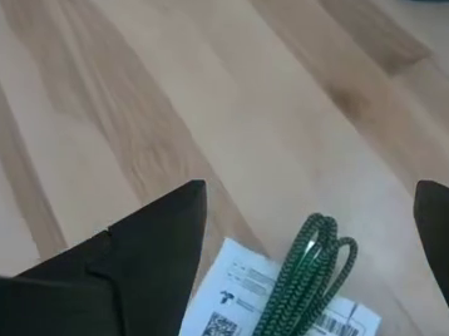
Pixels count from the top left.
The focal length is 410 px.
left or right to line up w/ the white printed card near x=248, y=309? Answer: left
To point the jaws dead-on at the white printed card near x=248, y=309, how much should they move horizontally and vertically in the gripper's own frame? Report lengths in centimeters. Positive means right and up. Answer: (-2.2, -9.3)
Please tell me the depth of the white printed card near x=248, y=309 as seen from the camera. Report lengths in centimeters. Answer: 19.1
